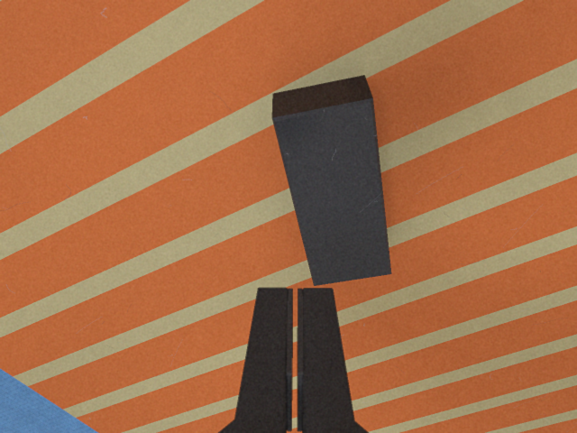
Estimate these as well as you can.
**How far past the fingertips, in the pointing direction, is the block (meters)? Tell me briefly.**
0.056 metres from the fingertips.

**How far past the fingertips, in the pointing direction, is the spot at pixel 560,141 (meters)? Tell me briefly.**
0.078 metres from the fingertips.

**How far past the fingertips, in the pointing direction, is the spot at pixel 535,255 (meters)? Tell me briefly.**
0.080 metres from the fingertips.

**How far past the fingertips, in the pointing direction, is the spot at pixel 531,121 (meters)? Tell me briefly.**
0.078 metres from the fingertips.

